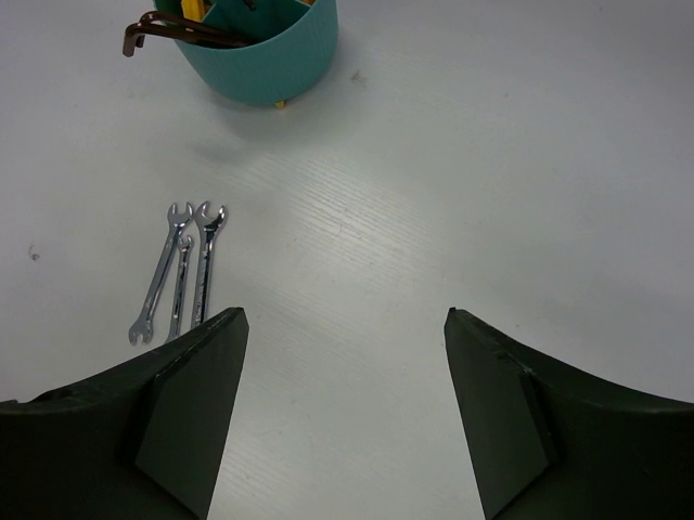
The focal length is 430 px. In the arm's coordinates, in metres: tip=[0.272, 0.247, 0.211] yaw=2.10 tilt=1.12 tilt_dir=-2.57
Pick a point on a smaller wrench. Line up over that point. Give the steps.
Smaller wrench: at (187, 243)
Where the gripper would land: (373, 350)
Offset right in the picture ≈ -0.168 m
Offset up in the picture ≈ 0.097 m
Picture right, in the arm's axes = (cos(yaw), sin(yaw)) = (cos(2.10), sin(2.10)) = (-0.505, 0.863)
Picture up, in the arm's axes = (-sin(yaw), cos(yaw)) = (-0.863, -0.505)
Move = offset right × picture right + offset up × picture up = -0.168 × (-0.505, 0.863) + 0.097 × (-0.863, -0.505) = (0.001, -0.194) m
Target = tip + move = (0.272, 0.247) + (0.001, -0.194) = (0.273, 0.053) m
Distance to move = √(0.001² + (-0.194)²) = 0.194 m
Lined up already (within 0.02 m)? 0.194 ≥ 0.02, so no
